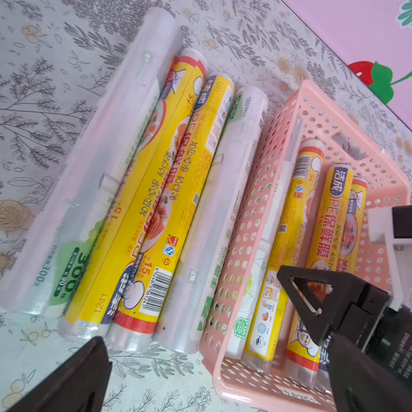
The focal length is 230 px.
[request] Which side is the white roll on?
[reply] left
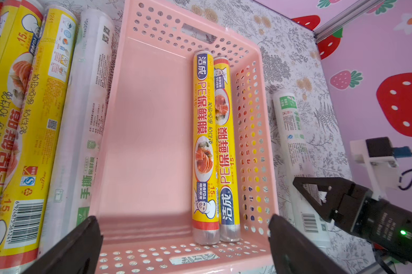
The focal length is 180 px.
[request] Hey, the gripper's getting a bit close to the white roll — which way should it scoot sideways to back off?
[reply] left
